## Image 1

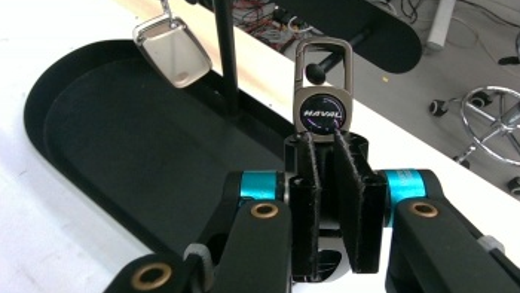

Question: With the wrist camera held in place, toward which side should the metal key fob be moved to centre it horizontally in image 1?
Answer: Right.

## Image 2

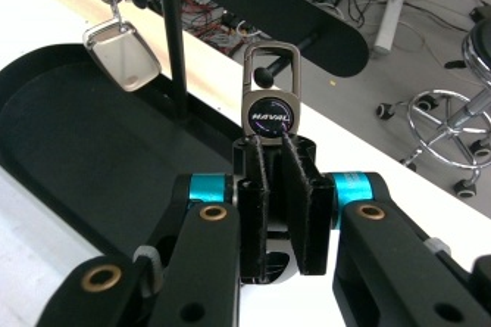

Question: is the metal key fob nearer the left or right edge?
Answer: Left.

